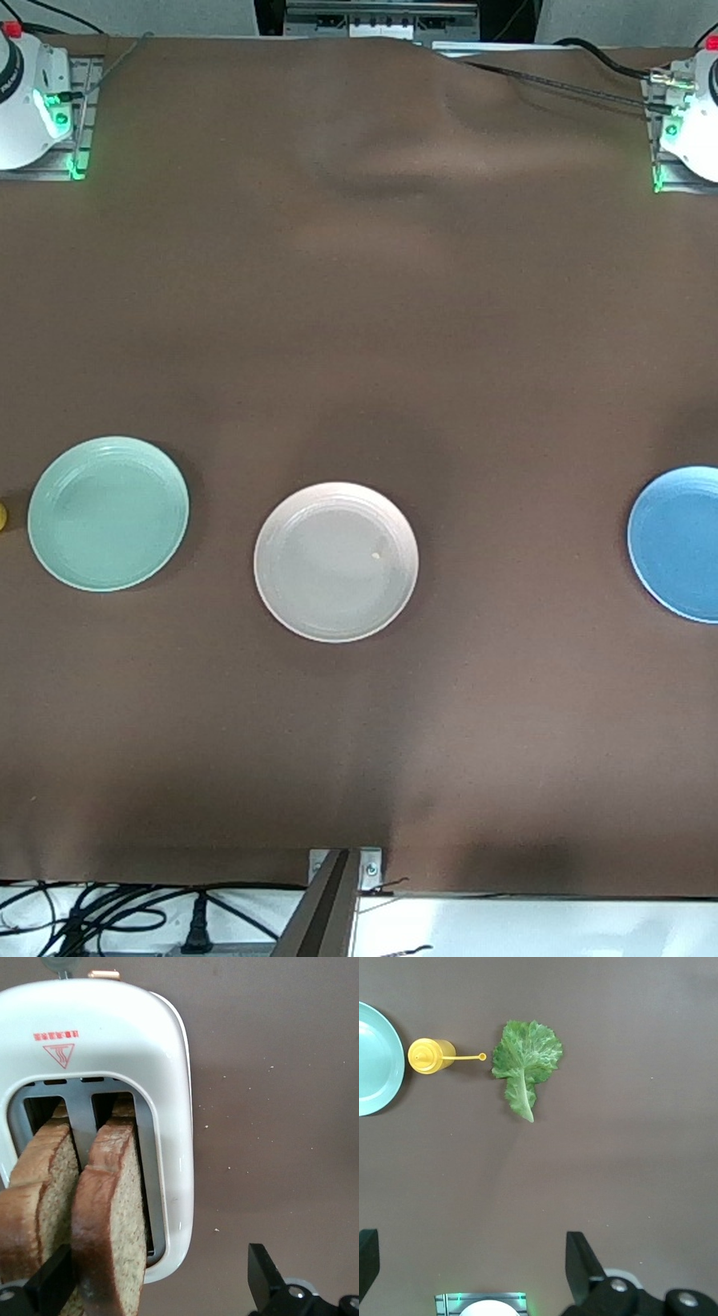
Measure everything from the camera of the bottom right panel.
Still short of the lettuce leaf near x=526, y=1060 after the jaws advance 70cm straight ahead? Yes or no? No.
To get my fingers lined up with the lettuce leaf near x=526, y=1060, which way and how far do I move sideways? Right 6.7cm.
